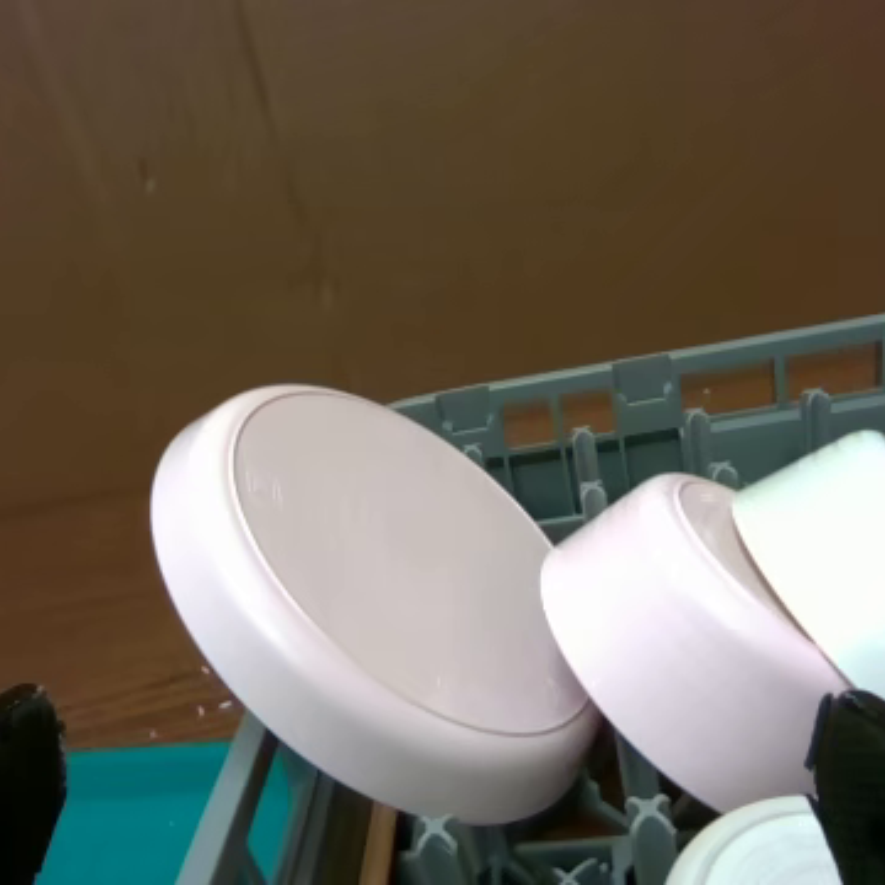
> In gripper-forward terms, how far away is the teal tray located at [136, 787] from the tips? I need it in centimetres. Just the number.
18.6
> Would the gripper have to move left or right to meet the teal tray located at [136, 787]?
left
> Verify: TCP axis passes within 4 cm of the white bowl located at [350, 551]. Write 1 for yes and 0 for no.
0
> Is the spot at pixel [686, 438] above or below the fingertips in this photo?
above
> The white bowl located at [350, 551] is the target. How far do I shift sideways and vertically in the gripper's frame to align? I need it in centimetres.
left by 2.9 and down by 6.6
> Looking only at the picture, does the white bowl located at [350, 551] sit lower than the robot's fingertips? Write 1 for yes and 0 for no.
0
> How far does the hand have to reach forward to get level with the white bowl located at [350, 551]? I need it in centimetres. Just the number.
14.4
